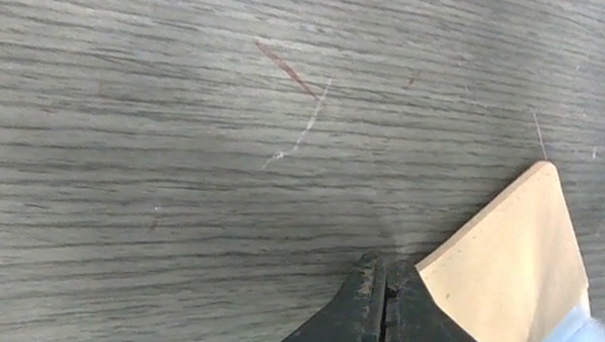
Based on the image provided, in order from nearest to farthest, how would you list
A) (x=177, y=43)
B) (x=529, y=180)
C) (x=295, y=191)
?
(x=177, y=43) < (x=295, y=191) < (x=529, y=180)

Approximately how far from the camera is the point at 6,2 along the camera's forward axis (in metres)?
0.10

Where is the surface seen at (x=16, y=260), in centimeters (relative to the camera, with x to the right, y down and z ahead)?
(-5.0, 1.6, 11.2)

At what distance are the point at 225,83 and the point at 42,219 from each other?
41mm

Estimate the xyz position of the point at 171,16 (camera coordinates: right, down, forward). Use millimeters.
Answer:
(-23, -27, 110)

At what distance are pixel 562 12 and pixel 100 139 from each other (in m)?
0.12

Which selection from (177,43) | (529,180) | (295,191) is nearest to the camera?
(177,43)

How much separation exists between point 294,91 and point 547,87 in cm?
7.7

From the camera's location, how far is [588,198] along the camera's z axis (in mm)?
181

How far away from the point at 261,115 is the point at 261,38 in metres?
0.01

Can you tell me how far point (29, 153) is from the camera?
4.22 inches

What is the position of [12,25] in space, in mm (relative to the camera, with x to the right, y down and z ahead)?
(-45, -23, 100)

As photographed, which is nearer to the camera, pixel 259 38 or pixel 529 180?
pixel 259 38

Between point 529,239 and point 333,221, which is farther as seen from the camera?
point 529,239

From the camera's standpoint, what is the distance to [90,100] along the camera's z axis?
0.356 feet

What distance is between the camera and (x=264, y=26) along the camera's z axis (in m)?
0.12

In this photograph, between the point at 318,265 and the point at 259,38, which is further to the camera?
the point at 318,265

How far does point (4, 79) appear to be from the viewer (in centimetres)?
10.2

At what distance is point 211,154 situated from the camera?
121mm

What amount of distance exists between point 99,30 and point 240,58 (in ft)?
0.08

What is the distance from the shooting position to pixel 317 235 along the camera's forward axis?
138mm

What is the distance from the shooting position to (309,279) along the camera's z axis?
0.464 ft

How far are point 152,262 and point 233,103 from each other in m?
0.04
